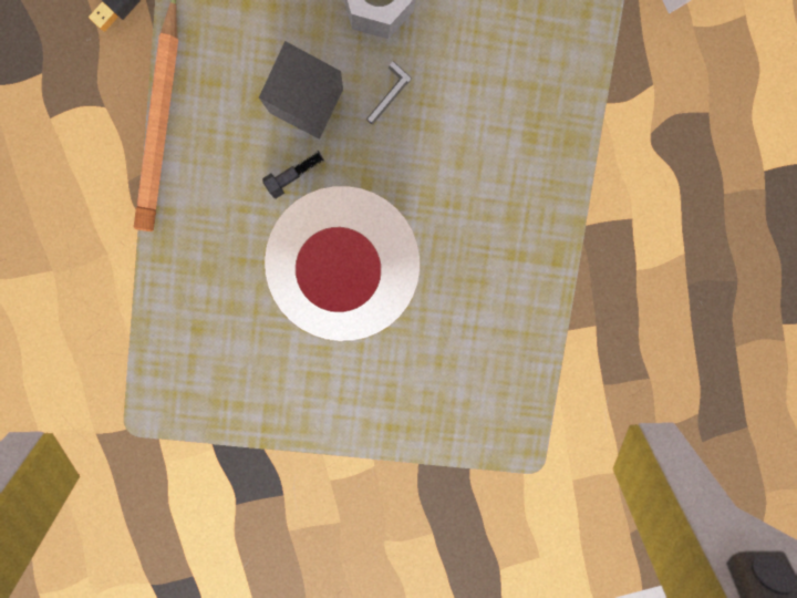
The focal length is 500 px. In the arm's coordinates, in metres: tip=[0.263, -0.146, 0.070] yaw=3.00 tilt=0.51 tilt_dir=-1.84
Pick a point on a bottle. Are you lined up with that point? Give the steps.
Bottle: pixel (342, 263)
Spot straight below the gripper: (354, 329)
Offset right in the image: about -0.003 m
Offset up in the image: about 0.029 m
Image right, in the arm's axes = (cos(yaw), sin(yaw)) = (cos(3.00), sin(3.00)) = (-0.990, 0.141)
Image up, in the arm's axes = (-sin(yaw), cos(yaw)) = (-0.141, -0.990)
Move = offset right * image right + offset up * image up = -0.003 * (-0.990, 0.141) + 0.029 * (-0.141, -0.990) = (-0.001, -0.029) m
Goal = tip + move = (0.263, -0.146) + (-0.001, -0.029) = (0.262, -0.175) m
Distance to move = sqrt((-0.001)^2 + (-0.029)^2) = 0.029 m
Lined up (within 0.02 m)? 0.029 >= 0.02, so no
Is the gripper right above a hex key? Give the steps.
Hex key: pixel (392, 92)
Spot straight below the gripper: (354, 329)
Offset right in the image: about 0.024 m
Offset up in the image: about 0.125 m
Image right, in the arm's axes = (cos(yaw), sin(yaw)) = (cos(3.00), sin(3.00)) = (-0.990, 0.141)
Image up, in the arm's axes = (-sin(yaw), cos(yaw)) = (-0.141, -0.990)
Move = offset right * image right + offset up * image up = 0.024 * (-0.990, 0.141) + 0.125 * (-0.141, -0.990) = (-0.041, -0.120) m
Goal = tip + move = (0.263, -0.146) + (-0.041, -0.120) = (0.222, -0.266) m
Distance to move = sqrt((-0.041)^2 + (-0.120)^2) = 0.127 m
Lined up (within 0.02 m)? 0.127 >= 0.02, so no
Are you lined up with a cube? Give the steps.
Cube: pixel (301, 90)
Spot straight below the gripper: (354, 329)
Offset right in the image: about -0.027 m
Offset up in the image: about 0.117 m
Image right, in the arm's axes = (cos(yaw), sin(yaw)) = (cos(3.00), sin(3.00)) = (-0.990, 0.141)
Image up, in the arm's axes = (-sin(yaw), cos(yaw)) = (-0.141, -0.990)
Move = offset right * image right + offset up * image up = -0.027 * (-0.990, 0.141) + 0.117 * (-0.141, -0.990) = (0.010, -0.120) m
Goal = tip + move = (0.263, -0.146) + (0.010, -0.120) = (0.273, -0.266) m
Distance to move = sqrt(0.010^2 + (-0.120)^2) = 0.120 m
Lined up (within 0.02 m)? 0.120 >= 0.02, so no
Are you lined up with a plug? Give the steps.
Plug: pixel (112, 12)
Spot straight below the gripper: (354, 329)
Offset right in the image: about -0.133 m
Offset up in the image: about 0.166 m
Image right, in the arm's axes = (cos(yaw), sin(yaw)) = (cos(3.00), sin(3.00)) = (-0.990, 0.141)
Image up, in the arm's axes = (-sin(yaw), cos(yaw)) = (-0.141, -0.990)
Move = offset right * image right + offset up * image up = -0.133 * (-0.990, 0.141) + 0.166 * (-0.141, -0.990) = (0.108, -0.183) m
Goal = tip + move = (0.263, -0.146) + (0.108, -0.183) = (0.371, -0.329) m
Distance to move = sqrt(0.108^2 + (-0.183)^2) = 0.212 m
Lined up (within 0.02 m)? 0.212 >= 0.02, so no
